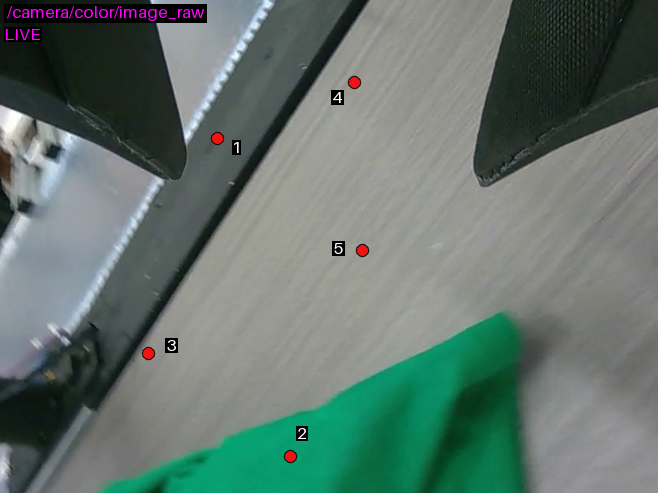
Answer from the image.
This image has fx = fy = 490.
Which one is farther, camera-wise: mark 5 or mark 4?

Mark 4

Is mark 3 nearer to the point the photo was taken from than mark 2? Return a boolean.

False

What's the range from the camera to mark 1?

42.6 centimetres

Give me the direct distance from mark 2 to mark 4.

23.1 centimetres

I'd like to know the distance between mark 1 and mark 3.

19.4 centimetres

